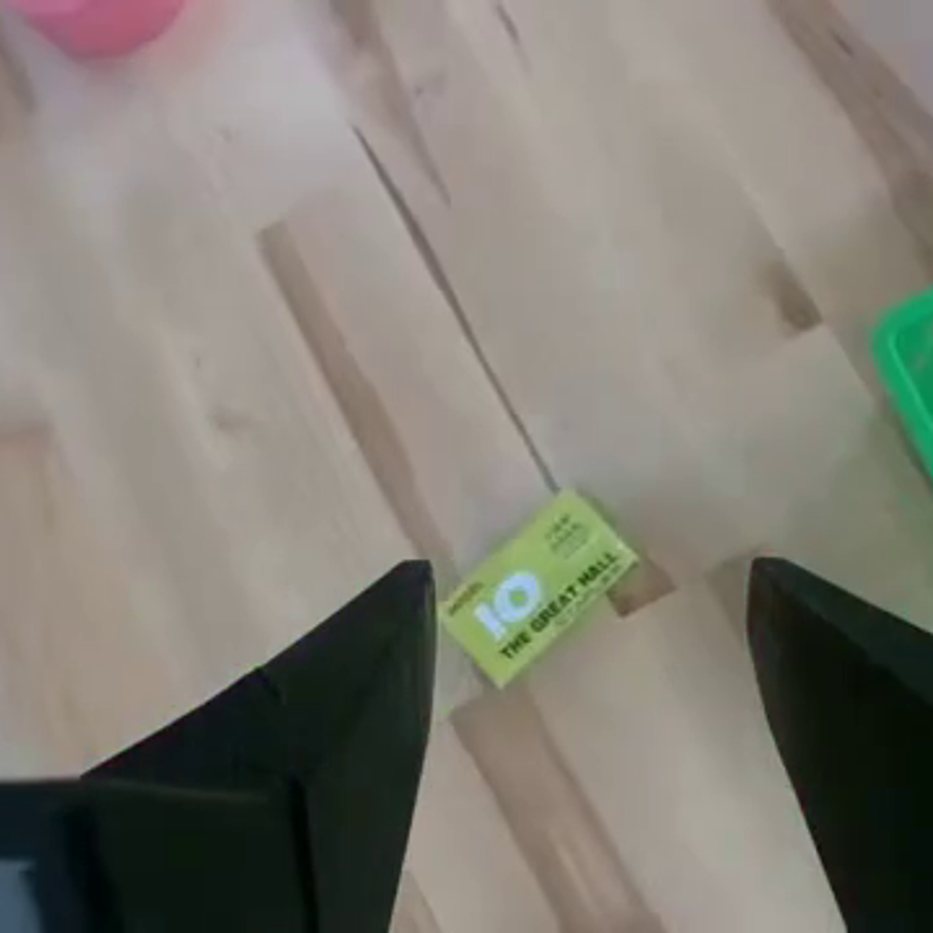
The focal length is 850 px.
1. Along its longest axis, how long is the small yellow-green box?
2.0 inches
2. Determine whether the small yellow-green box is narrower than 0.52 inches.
no
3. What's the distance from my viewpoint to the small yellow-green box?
8.8 inches
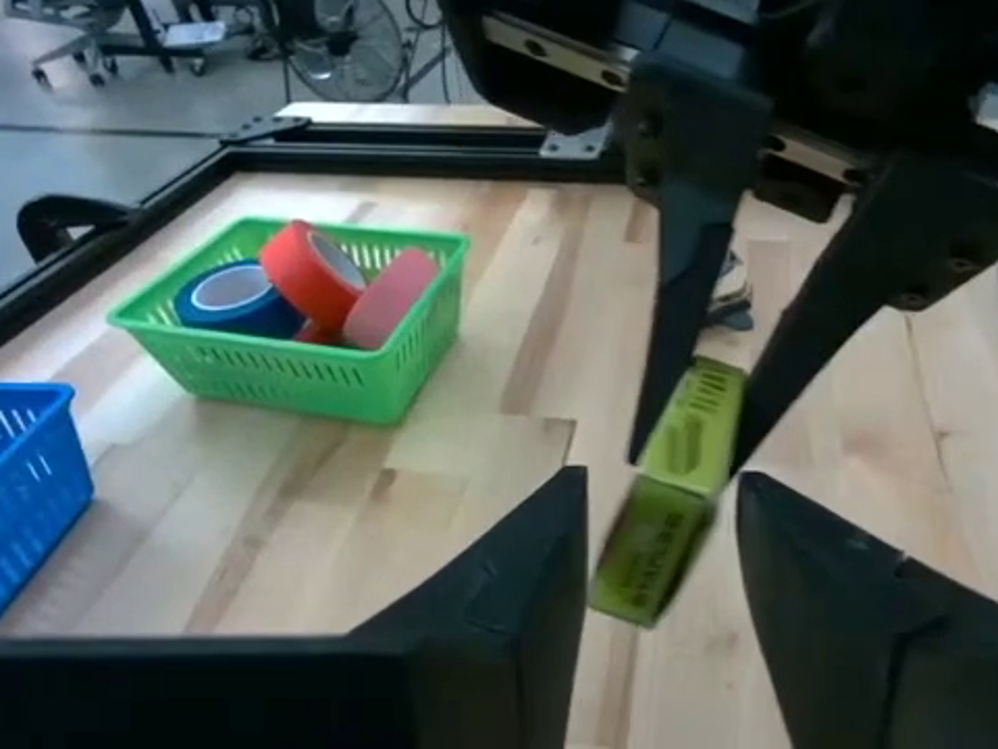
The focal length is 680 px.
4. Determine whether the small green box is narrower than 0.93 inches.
yes
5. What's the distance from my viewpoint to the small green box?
4.0 inches
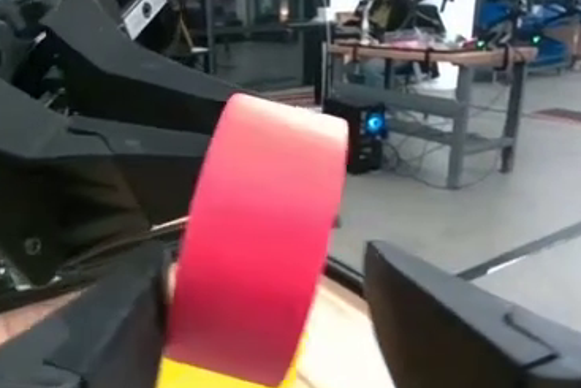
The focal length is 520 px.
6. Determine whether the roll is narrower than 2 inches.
yes
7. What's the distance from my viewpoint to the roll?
3.5 inches
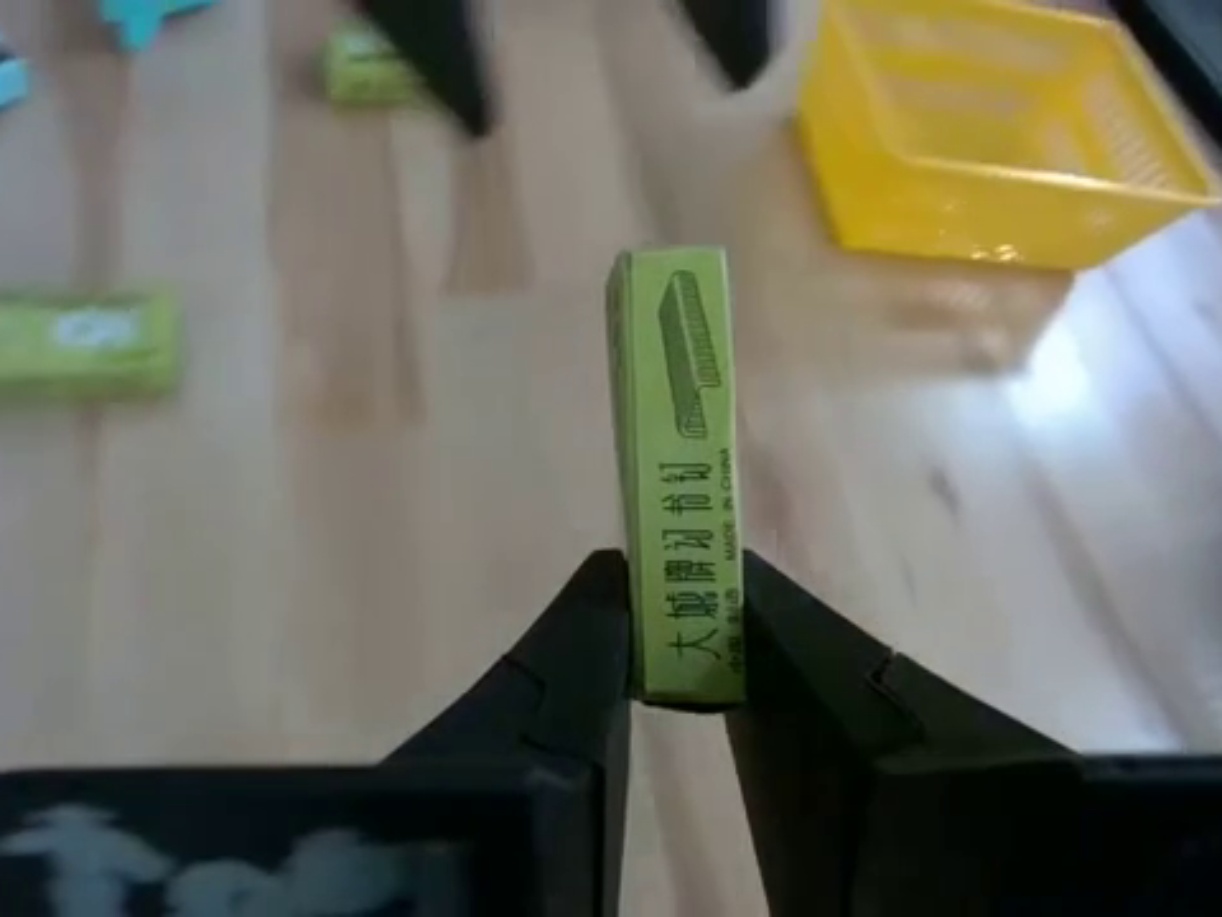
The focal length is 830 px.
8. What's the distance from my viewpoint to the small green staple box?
3.6 inches
